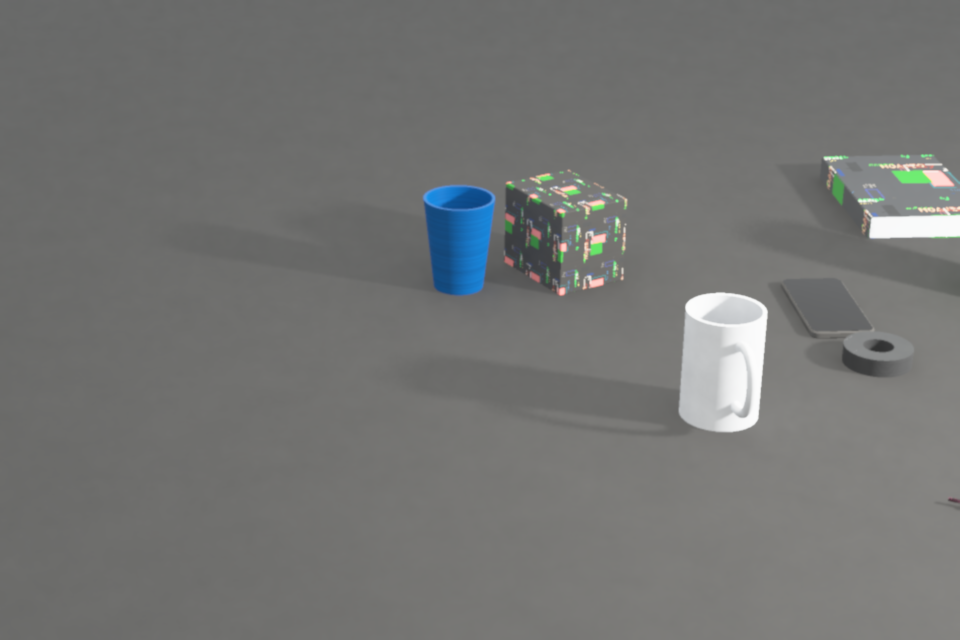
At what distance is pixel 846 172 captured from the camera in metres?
2.295

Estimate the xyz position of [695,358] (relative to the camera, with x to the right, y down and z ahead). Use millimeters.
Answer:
(204, 36, 1688)

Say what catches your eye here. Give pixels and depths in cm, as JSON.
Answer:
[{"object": "cup", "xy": [458, 236], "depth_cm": 195.3}]

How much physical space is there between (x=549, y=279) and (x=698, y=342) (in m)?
0.356

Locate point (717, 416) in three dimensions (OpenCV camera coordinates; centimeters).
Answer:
(22.6, 9.2, 169.9)

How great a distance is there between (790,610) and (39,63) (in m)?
1.772

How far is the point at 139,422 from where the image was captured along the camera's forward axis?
5.594 ft

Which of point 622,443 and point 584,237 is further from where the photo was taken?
point 584,237

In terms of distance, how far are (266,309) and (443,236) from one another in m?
0.210

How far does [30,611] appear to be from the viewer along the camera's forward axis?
1412 mm

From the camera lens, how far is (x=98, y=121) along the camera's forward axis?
2.533 metres

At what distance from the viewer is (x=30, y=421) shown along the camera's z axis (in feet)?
5.590

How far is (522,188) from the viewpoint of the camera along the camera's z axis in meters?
2.023

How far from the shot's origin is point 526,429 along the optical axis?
1.703m

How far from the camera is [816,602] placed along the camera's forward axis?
1.440 meters

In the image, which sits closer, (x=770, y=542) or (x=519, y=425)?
(x=770, y=542)

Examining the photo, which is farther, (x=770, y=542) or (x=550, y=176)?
(x=550, y=176)

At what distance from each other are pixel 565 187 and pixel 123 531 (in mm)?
725
